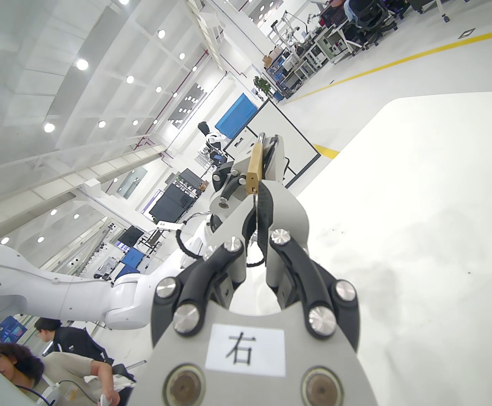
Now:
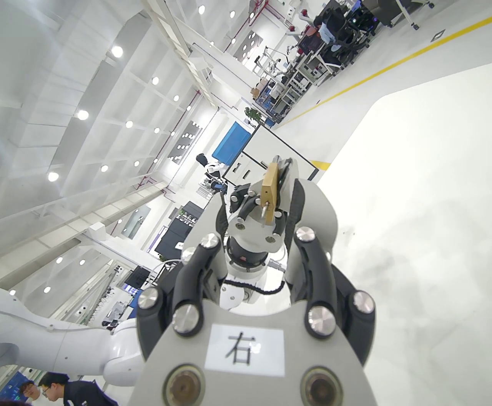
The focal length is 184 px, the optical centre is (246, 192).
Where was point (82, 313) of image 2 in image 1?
[74, 265]
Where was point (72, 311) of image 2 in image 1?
[64, 262]
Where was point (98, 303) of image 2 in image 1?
[90, 256]
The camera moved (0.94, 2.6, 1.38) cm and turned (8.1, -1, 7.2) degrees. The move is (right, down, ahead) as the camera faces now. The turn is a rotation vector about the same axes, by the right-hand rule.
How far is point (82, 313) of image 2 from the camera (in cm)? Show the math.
Match in image 1: (74, 265)
Lens distortion: too large to triangulate
Depth ≈ 545.2 cm
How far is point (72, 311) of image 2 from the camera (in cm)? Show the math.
Match in image 1: (64, 262)
Lens distortion: too large to triangulate
Depth ≈ 520.4 cm
